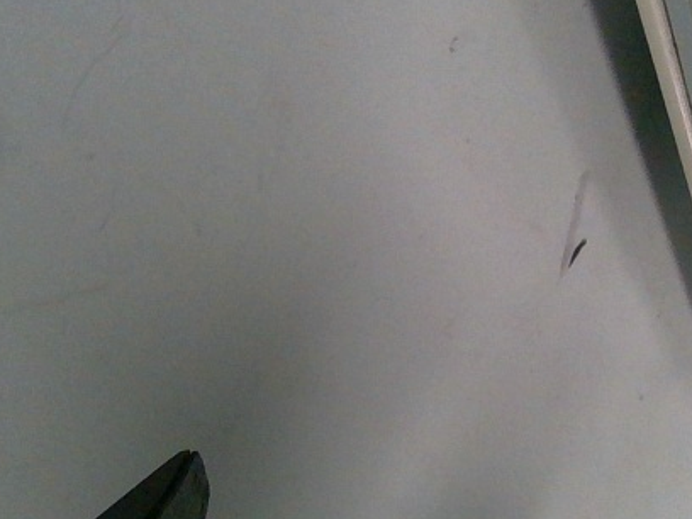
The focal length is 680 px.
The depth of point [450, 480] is 21cm.
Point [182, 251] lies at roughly 14cm from the camera.
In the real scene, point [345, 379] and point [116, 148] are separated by 8cm, point to point.
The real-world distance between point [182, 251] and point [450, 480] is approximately 12cm.
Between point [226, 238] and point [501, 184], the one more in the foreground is point [226, 238].
